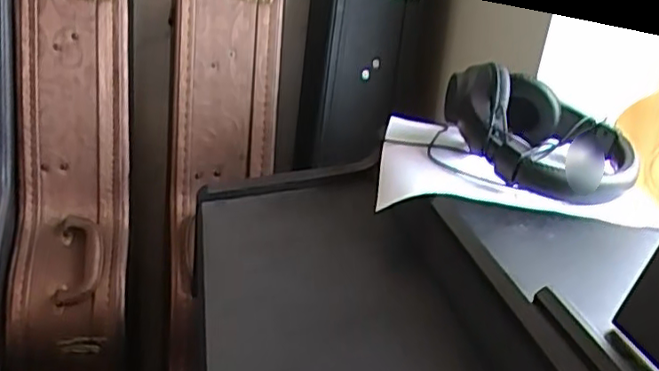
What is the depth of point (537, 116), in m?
0.616
